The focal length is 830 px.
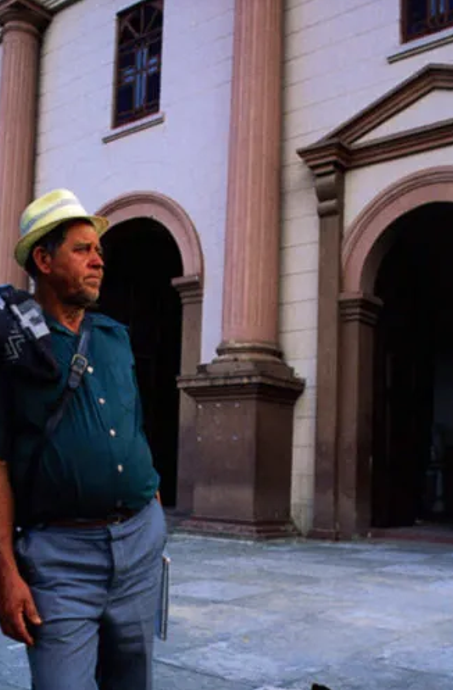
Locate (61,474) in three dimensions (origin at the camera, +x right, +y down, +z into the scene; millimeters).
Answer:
(-383, 300, 1914)

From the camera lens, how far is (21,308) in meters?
1.97

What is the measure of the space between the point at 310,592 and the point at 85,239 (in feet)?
15.2

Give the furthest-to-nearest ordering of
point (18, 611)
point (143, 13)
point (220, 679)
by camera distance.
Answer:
point (143, 13) → point (220, 679) → point (18, 611)

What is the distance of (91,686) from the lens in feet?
6.01

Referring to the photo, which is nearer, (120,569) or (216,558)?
(120,569)

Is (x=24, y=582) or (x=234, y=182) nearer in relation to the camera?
(x=24, y=582)

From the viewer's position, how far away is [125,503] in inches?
79.5

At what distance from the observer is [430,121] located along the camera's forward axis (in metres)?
10.4

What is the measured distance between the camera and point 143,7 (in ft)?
46.9

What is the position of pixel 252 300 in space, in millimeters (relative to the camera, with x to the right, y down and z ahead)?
(332, -567, 10946)

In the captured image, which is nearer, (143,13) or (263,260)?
(263,260)

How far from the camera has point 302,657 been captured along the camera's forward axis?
13.4 feet

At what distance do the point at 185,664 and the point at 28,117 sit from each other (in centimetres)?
1336

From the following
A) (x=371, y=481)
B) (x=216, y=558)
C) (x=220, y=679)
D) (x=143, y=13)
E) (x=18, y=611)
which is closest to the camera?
(x=18, y=611)

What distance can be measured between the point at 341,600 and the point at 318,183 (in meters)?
6.60

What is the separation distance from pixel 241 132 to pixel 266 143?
364mm

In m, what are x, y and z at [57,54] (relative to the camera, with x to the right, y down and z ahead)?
(-3.07, -5.24, 15.64)

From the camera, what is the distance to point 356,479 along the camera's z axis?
412 inches

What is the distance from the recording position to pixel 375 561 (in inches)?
326

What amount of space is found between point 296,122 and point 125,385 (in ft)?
33.4

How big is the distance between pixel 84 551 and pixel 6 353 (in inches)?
19.5

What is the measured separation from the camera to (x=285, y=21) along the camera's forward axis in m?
12.2
